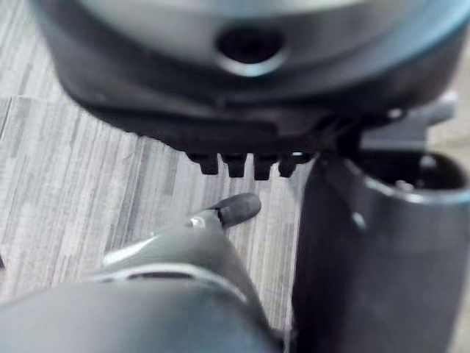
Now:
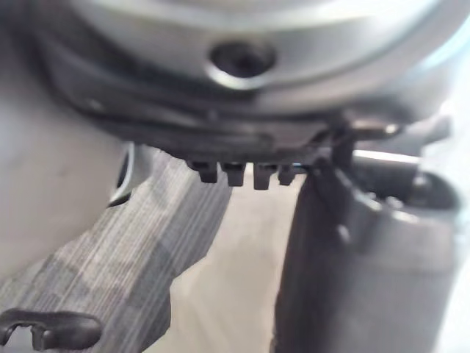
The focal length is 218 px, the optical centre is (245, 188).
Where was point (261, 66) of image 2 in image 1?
moved
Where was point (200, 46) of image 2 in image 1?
moved
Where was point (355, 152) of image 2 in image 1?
moved
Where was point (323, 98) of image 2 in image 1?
moved
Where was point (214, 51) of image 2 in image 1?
moved
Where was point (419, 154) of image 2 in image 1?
moved
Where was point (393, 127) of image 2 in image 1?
moved
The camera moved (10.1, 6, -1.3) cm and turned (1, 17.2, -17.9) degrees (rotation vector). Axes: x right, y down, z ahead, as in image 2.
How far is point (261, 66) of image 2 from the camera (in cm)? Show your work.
In image 1: it moved, so can't triangulate
Depth: about 4.6 cm
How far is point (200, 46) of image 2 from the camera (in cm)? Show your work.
In image 1: it moved, so can't triangulate
Depth: about 4.4 cm
